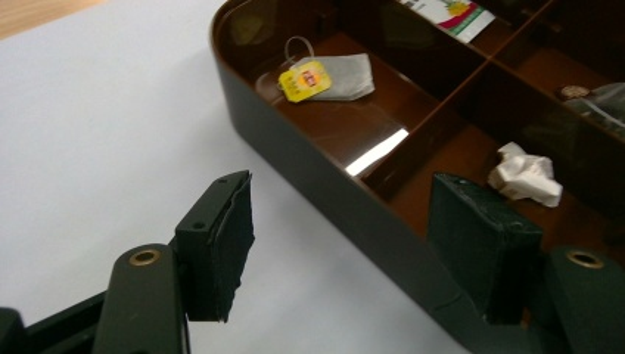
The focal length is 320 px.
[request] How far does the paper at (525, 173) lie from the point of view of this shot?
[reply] About 17.2 cm from the camera.
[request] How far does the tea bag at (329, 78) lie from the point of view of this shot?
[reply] About 22.5 cm from the camera.
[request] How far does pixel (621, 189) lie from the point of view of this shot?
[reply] About 18.0 cm from the camera.
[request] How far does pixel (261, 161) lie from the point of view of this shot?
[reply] About 20.3 cm from the camera.
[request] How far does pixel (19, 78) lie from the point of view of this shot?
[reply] About 22.0 cm from the camera.
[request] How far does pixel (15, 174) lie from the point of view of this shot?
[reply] About 18.9 cm from the camera.
